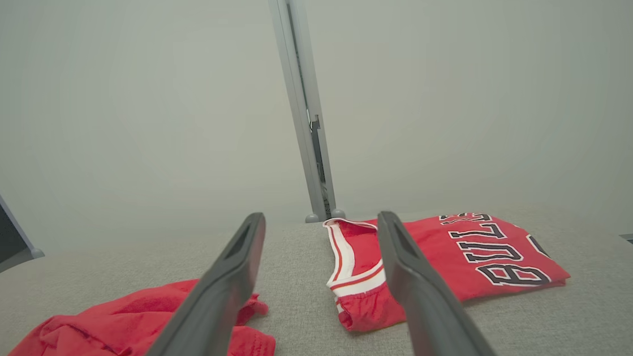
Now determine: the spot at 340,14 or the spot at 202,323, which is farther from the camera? The spot at 340,14
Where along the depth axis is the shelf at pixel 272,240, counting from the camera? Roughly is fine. Can't see any shelf
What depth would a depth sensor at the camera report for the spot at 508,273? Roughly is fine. 27 centimeters
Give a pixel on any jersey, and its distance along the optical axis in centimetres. 465,258, 29 centimeters
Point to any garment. 125,332
